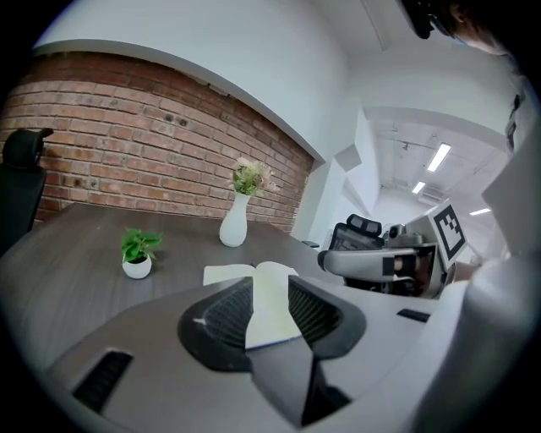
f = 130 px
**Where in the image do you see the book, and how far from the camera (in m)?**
column 226, row 273, 0.30 m

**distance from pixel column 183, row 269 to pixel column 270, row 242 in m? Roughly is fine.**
0.43

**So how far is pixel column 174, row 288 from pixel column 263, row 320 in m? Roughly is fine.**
0.19

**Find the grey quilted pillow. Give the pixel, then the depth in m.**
Not in view

